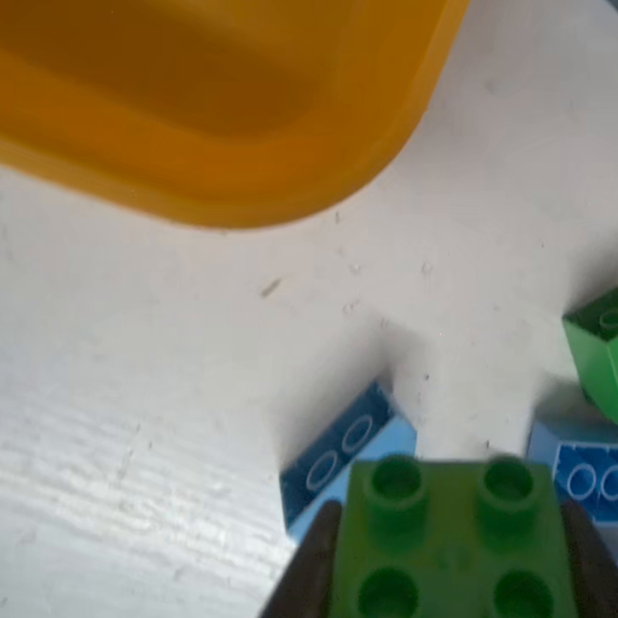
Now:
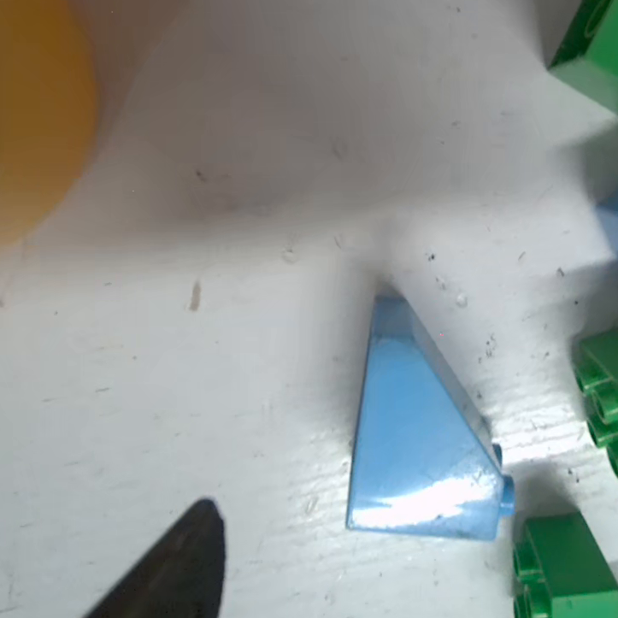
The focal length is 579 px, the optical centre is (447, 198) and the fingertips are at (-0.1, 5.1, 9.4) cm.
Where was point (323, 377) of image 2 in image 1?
[305, 405]
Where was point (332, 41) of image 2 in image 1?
[470, 206]
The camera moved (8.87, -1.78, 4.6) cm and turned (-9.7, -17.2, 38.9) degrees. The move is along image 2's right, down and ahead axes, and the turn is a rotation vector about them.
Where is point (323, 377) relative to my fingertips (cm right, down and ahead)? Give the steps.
Match in image 1: (305, 405)
Lens distortion: small
Without the rotation = (305, 405) rotated by (9.7, 17.2, -38.9) degrees = (594, 292)
Shift in x = 594 − 323 = 271 px
Pixels from centre = 594 − 447 = 147 px
Depth = (focal length × move right − pixels from centre × move ahead) ÷ shift = (579 × 8.87 − 147 × 4.6) ÷ 271 = (5135.73 − 676.2) ÷ 271 = 4459.53 ÷ 271 = 16.5 cm
Right of the camera ≈ -3.5 cm
Down from the camera ≈ 4.8 cm
Offset = (right, down, depth) − fingertips = (-3.5, 4.8, 16.5) − (-0.1, 5.1, 9.4) = (-3.4, -0.3, 7.1) cm
If I closed now, would that point be between the fingertips? no
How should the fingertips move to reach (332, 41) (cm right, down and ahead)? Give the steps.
Match in image 1: (470, 206)
Lens distortion: small
Without the rotation = (470, 206) rotated by (9.7, 17.2, -38.9) degrees = (606, 34)
Shift in x = 606 − 332 = 274 px
Pixels from centre = 606 − 447 = 159 px
Depth = (focal length × move right − pixels from centre × move ahead) ÷ shift = (579 × 8.87 − 159 × 4.6) ÷ 274 = (5135.73 − 731.4) ÷ 274 = 4404.33 ÷ 274 = 16.1 cm
Right of the camera ≈ -3.2 cm
Down from the camera ≈ -4.1 cm
Offset = (right, down, depth) − fingertips = (-3.2, -4.1, 16.1) − (-0.1, 5.1, 9.4) = (-3.1, -9.2, 6.7) cm
If I closed now, would that point be between the fingertips? no
